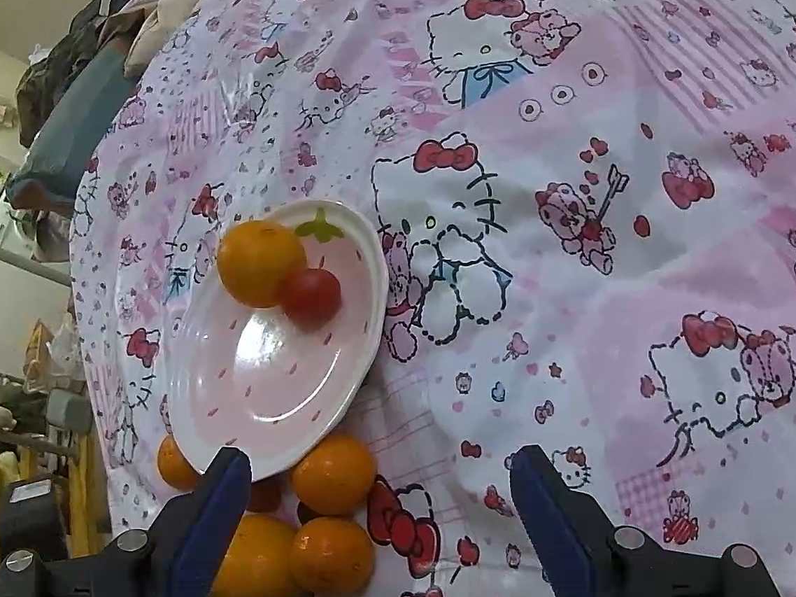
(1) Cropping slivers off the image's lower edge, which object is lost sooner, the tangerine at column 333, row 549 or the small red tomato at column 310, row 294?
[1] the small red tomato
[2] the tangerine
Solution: [2]
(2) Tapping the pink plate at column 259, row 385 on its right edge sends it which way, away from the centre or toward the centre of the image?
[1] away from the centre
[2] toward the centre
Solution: [1]
